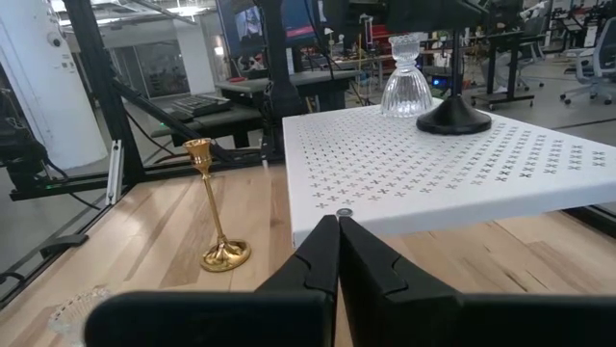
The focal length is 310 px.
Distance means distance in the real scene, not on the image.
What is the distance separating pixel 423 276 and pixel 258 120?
111.7cm

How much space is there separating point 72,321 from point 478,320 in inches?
17.53

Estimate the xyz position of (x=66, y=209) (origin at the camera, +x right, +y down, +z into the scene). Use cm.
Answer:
(-56.4, 7.8, 71.8)

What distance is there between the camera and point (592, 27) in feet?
12.369

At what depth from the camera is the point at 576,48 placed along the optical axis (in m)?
3.931

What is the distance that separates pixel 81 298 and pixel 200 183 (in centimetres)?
35.7

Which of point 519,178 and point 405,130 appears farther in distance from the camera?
point 405,130

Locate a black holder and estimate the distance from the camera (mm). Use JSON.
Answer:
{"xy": [452, 118], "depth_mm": 299}

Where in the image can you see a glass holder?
(406, 89)

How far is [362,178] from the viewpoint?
0.222 metres

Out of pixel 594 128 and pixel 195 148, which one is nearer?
pixel 195 148

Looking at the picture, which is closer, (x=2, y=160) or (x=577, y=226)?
(x=577, y=226)

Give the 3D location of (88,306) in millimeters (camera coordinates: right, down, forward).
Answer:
(-258, 153, 360)

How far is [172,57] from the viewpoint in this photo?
131.83 inches

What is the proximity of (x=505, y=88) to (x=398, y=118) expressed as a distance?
4490mm

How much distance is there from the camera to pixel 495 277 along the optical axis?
32.9cm

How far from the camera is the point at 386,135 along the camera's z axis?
1.039 feet

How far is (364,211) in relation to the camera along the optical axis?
0.176m

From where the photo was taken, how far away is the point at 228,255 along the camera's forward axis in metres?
0.413
